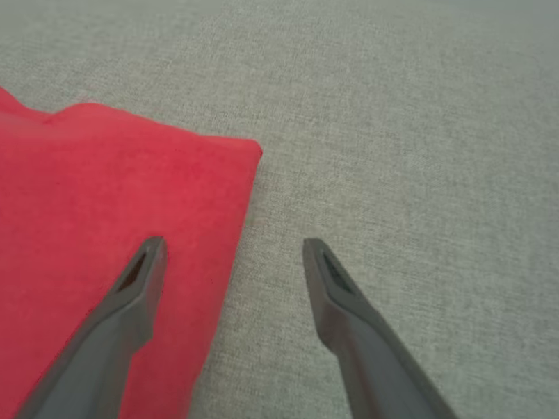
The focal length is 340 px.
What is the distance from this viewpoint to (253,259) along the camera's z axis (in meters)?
0.141

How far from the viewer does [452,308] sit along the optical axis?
14.6cm

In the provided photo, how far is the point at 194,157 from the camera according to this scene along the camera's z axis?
4.96 inches

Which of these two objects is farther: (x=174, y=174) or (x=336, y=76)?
(x=336, y=76)

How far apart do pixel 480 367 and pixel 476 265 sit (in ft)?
0.135

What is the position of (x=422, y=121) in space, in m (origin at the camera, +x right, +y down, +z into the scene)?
(0.074, -0.046, 0.198)

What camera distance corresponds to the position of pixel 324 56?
0.217m

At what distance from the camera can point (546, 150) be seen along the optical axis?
20.1cm

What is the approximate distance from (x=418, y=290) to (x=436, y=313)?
0.035 ft

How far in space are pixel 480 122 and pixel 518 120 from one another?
0.024 m

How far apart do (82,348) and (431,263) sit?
0.449 feet

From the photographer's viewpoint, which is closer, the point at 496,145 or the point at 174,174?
the point at 174,174

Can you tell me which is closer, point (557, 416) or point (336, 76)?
point (557, 416)

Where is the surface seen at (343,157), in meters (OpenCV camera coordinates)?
(0.030, -0.026, 0.176)

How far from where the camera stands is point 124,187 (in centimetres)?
11.3

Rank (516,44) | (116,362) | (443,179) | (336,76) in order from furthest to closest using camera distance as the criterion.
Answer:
1. (516,44)
2. (336,76)
3. (443,179)
4. (116,362)

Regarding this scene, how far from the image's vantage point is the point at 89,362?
0.199 feet

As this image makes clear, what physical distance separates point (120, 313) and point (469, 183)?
0.552 feet

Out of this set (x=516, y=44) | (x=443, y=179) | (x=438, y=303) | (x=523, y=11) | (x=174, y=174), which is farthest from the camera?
(x=523, y=11)

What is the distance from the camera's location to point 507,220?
17.2 centimetres

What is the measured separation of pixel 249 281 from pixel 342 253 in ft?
0.134

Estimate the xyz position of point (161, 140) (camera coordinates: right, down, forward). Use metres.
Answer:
(-0.044, -0.026, 0.125)

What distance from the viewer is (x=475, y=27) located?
0.266 meters
